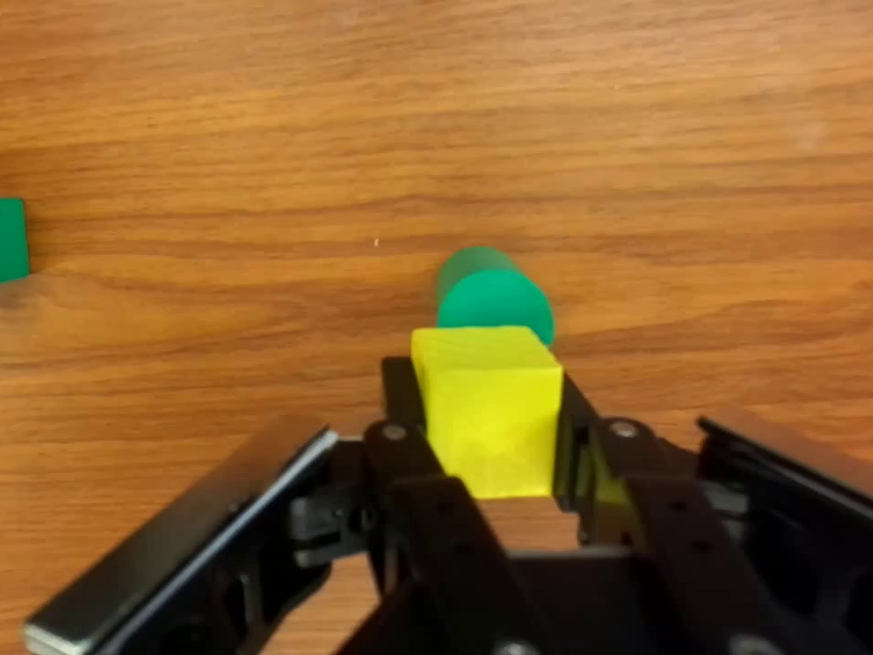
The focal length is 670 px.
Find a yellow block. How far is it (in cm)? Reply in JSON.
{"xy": [488, 371], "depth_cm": 14.5}
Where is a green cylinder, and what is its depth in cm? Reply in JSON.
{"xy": [488, 297], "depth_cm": 18.3}
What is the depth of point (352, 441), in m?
0.13
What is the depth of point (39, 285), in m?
0.25
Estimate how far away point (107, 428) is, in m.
0.26
